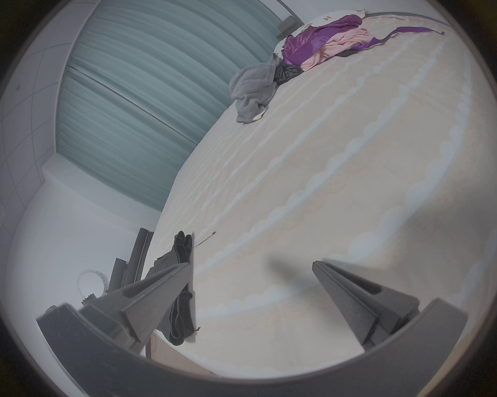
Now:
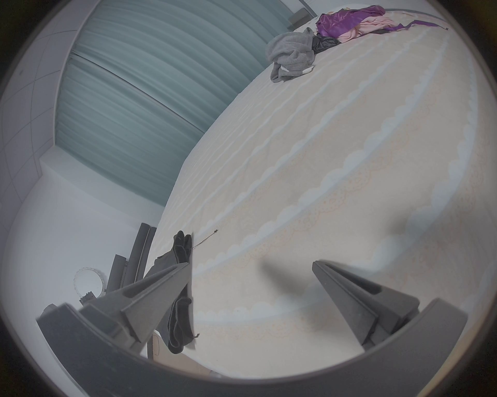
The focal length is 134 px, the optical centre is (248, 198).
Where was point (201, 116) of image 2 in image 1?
[193, 128]
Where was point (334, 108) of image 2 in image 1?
[243, 190]
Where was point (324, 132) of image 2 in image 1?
[228, 215]
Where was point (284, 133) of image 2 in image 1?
[217, 199]
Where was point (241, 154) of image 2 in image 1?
[198, 202]
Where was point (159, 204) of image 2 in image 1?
[156, 209]
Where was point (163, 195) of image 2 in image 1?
[160, 201]
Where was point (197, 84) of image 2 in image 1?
[187, 98]
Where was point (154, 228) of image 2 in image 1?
[151, 233]
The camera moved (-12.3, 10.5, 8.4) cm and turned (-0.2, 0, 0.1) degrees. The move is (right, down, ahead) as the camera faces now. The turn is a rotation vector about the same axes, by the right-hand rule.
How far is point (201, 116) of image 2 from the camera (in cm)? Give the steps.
Same point in image 1: (193, 128)
Lens distortion: too large to triangulate
Depth by eye ≈ 132.4 cm
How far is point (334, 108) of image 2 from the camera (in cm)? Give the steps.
Same point in image 1: (243, 190)
Lens distortion: too large to triangulate
Depth by eye ≈ 13.9 cm
